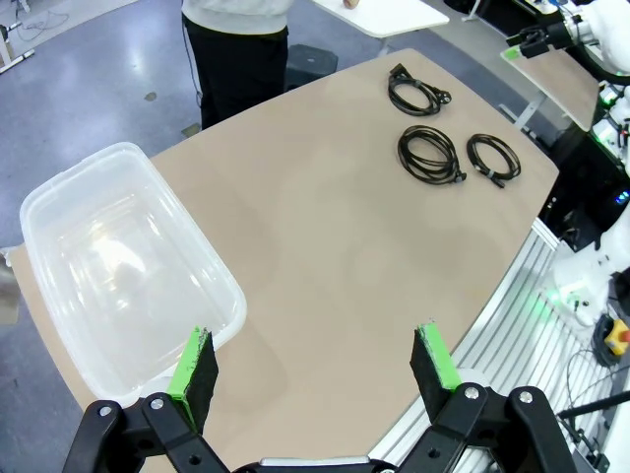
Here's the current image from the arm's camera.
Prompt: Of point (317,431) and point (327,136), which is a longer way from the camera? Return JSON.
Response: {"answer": "point (327,136)"}

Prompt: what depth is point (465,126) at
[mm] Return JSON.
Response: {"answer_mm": 836}

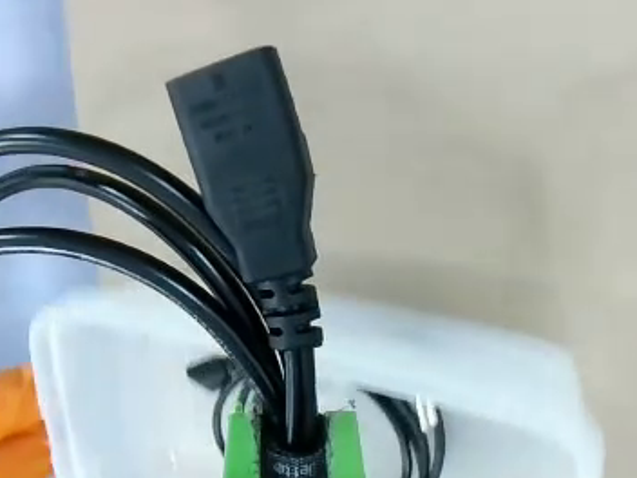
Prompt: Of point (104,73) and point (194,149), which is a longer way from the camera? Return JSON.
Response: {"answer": "point (104,73)"}

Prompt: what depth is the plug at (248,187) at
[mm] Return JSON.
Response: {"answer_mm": 120}

